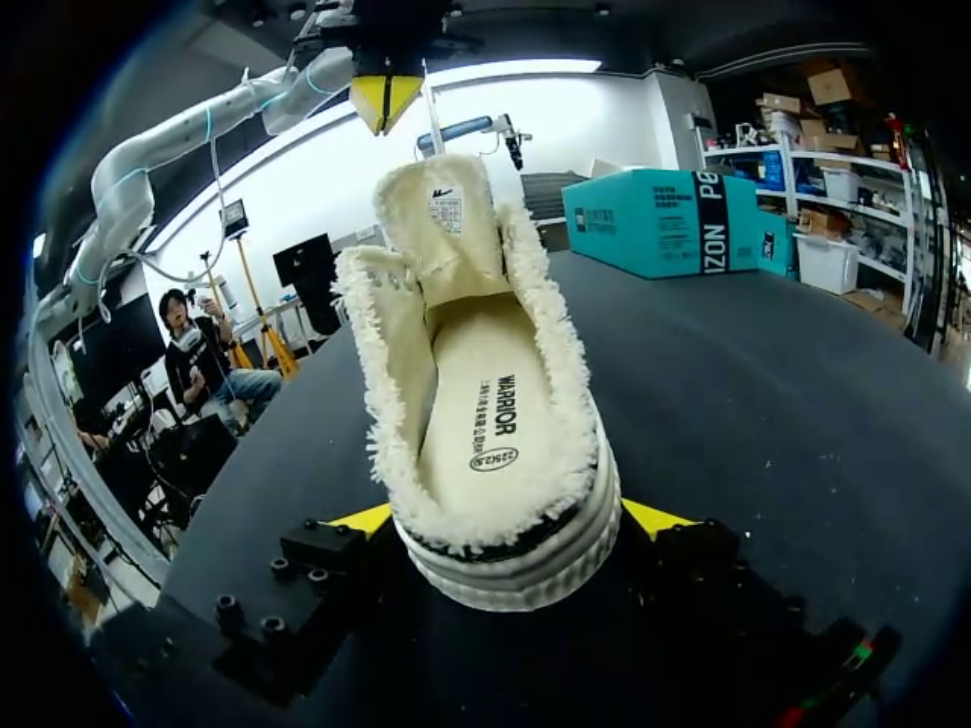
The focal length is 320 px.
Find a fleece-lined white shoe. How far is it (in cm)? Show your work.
Pixel: (493, 458)
Edges: (372, 414), (583, 355)
Size in the image = sqrt((583 - 372)**2 + (414 - 355)**2) = 219 px
Physical size ~ 6.1 cm
Distance from the camera = focal length * physical size / size in the image = 320 * 6.1 / 219 = 8.9 cm
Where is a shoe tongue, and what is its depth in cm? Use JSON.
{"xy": [440, 246], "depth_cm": 14.4}
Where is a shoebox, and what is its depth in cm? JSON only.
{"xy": [656, 223], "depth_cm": 32.8}
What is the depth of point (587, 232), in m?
0.52
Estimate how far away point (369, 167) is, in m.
2.58
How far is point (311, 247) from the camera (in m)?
2.43
